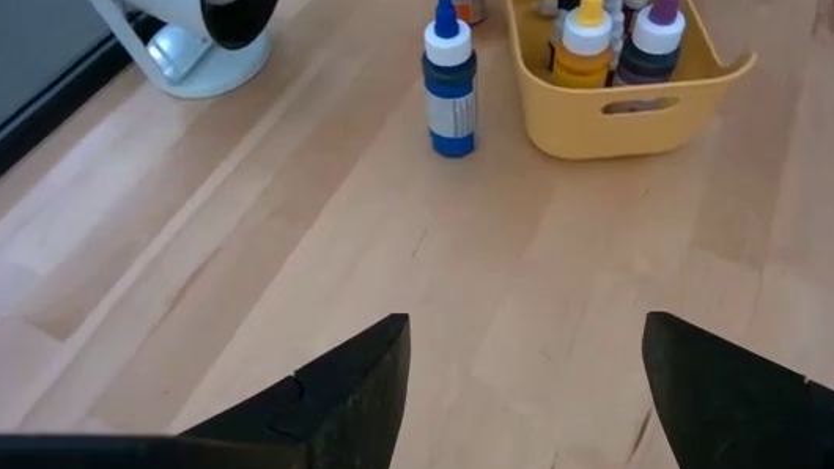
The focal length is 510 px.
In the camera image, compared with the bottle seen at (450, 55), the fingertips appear lower.
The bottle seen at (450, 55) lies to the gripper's left.
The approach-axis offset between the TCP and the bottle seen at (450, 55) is 9 in.
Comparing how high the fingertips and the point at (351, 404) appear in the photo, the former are higher.
